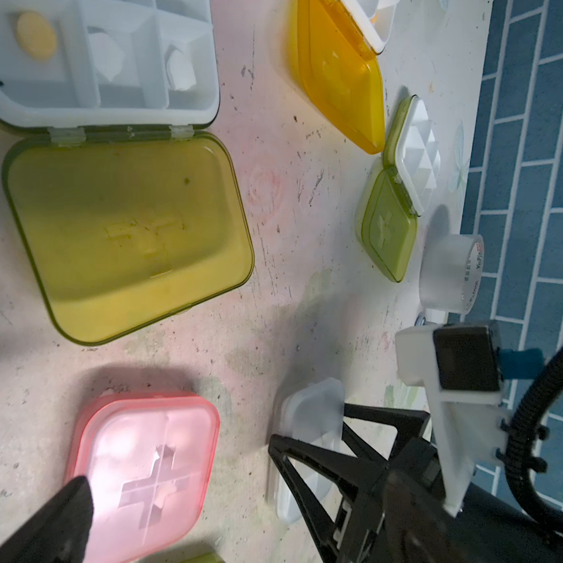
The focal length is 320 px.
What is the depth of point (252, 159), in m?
0.187
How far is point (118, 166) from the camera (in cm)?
13.3
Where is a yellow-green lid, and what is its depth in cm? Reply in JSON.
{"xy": [126, 236], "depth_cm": 14.0}
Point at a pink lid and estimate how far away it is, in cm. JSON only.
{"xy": [144, 471], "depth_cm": 14.7}
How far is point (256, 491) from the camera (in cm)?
23.9
